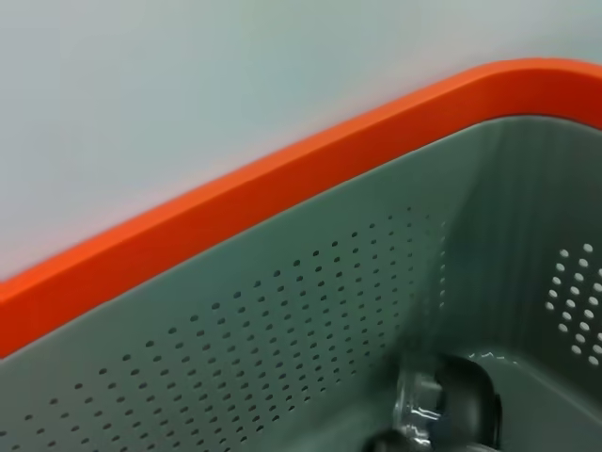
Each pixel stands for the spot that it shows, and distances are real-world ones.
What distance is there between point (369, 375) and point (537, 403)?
0.320 ft

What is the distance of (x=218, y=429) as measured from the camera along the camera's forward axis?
291 millimetres

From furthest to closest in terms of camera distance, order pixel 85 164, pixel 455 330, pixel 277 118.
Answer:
pixel 455 330
pixel 277 118
pixel 85 164

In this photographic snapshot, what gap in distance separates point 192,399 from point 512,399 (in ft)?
0.615

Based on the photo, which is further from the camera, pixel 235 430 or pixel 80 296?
pixel 235 430

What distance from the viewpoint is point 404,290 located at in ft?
0.992

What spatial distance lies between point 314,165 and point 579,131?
11.6 centimetres

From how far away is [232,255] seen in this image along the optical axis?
0.749 ft

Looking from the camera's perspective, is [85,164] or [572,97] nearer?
[85,164]

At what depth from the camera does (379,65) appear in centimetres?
23.4

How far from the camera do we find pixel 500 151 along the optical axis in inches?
10.44

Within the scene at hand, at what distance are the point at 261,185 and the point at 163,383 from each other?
98 mm

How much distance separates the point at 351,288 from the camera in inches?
11.01

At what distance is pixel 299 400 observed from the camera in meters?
0.310

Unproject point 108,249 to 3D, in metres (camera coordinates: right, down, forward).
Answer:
(-0.064, 0.007, 0.199)

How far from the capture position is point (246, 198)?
8.56 inches

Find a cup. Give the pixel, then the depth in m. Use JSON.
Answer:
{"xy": [442, 414], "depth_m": 0.272}

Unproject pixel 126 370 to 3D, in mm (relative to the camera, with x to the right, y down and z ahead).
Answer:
(-67, 57, 232)
